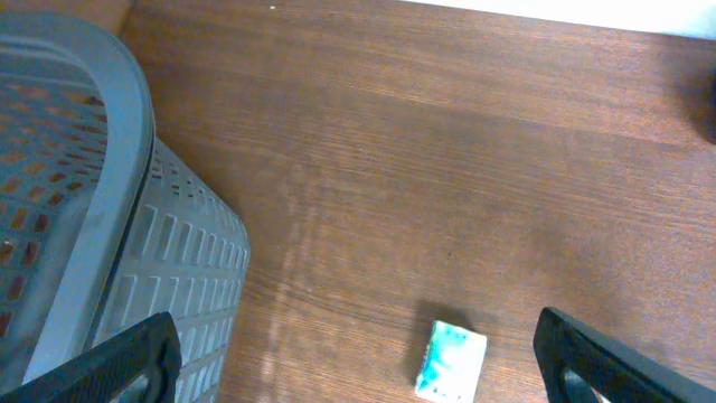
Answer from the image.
### So how far away from us is the surface at column 691, row 225 in this picture? Answer in cm. No need to be exact. Write numbers in words.
thirty-nine centimetres

### Order the surface at column 1, row 233 and the surface at column 470, row 49 by distance to the camera: which is closest?
the surface at column 1, row 233

### Compare the depth of the surface at column 553, row 259 and the surface at column 120, row 82; which is closer to the camera?
the surface at column 120, row 82

### So how far is the surface at column 1, row 233 from the surface at column 120, row 82? Answer in cm. No need to be exact. Write numbers in words.
thirty-one centimetres

